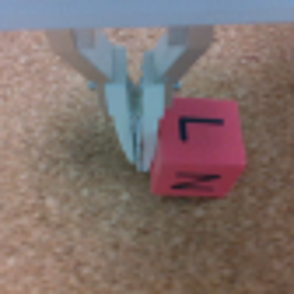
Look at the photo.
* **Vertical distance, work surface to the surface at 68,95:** 0.0 cm
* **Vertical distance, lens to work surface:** 17.1 cm
